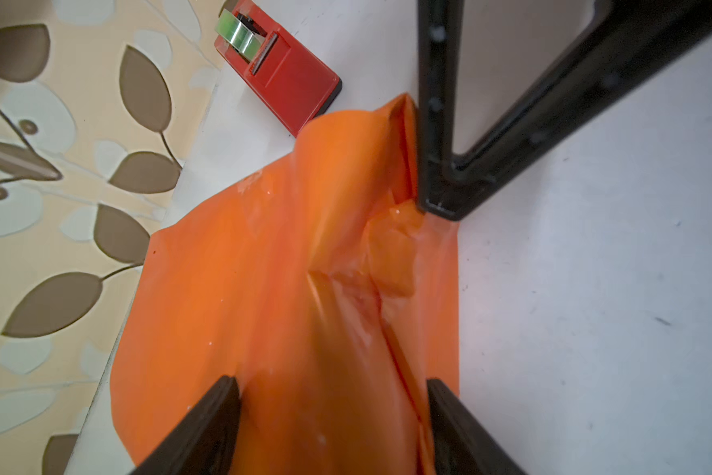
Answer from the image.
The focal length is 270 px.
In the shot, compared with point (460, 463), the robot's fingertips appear higher.
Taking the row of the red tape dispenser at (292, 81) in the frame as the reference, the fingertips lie below it.
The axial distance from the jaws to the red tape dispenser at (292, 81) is 0.190 meters.
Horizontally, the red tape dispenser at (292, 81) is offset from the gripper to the left.
